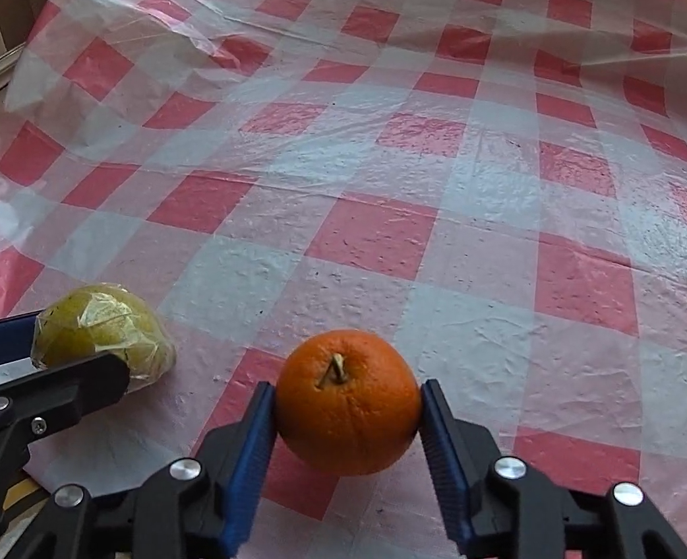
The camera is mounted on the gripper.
The spot at (221, 98) — depth? Say it as you would aloud.

fourteen inches

Can you see whether the spot at (147, 71) or the spot at (55, 334) is farther from the camera?

the spot at (147, 71)

The spot at (369, 377) or the spot at (429, 202), which one's closer?

the spot at (369, 377)

Say which is nearer to the lens: the spot at (364, 48) or the spot at (644, 212).

the spot at (644, 212)

The spot at (644, 212) and the spot at (369, 377): distance? Say it as you would aloud.

nine inches

Between the spot at (55, 334) and the spot at (364, 48), what's the distance? Say it as you would aloud.

seventeen inches

The spot at (221, 98) and the spot at (429, 202): distance? Say it as you would aloud.

ten inches

